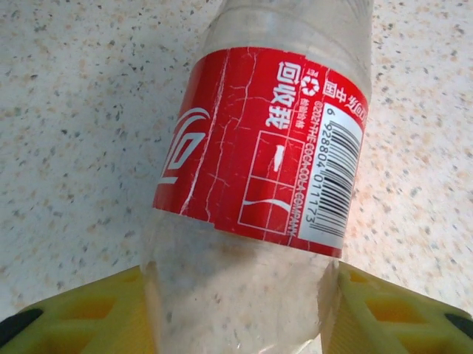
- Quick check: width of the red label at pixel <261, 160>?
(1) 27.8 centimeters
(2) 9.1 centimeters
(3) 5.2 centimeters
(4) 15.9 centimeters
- 3
